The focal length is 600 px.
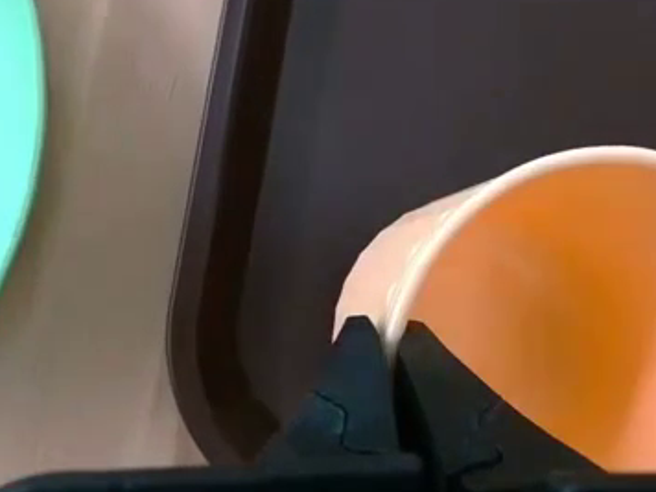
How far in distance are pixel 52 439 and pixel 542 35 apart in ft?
0.76

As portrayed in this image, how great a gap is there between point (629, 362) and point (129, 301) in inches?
6.21

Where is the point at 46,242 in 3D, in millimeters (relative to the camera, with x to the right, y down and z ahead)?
(-97, -1, 208)

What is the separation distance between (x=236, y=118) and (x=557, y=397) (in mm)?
131

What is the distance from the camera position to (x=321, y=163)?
0.708 ft

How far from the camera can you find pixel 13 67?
0.593ft

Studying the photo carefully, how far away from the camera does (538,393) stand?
0.16 m

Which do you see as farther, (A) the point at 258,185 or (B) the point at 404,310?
(A) the point at 258,185

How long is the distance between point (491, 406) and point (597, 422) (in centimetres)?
9.4

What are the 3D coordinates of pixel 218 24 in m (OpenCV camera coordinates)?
(-0.039, -0.080, 0.217)

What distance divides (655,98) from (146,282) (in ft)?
0.68

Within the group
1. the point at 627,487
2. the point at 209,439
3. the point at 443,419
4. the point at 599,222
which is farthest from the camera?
the point at 209,439

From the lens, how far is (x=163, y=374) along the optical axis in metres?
0.21

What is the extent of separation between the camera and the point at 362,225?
0.710 ft

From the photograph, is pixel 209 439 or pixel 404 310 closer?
pixel 404 310

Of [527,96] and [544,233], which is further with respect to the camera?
[527,96]

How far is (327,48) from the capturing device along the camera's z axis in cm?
21.8

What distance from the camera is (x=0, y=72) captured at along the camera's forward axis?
18.6cm

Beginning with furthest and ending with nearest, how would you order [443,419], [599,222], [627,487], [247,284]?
[247,284] > [599,222] > [443,419] > [627,487]

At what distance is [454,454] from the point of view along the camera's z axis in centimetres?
6.4

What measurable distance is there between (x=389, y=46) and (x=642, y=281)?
12.8 cm

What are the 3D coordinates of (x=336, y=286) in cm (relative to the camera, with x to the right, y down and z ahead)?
(0.3, 1.5, 21.4)

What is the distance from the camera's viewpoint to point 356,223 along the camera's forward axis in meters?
0.22
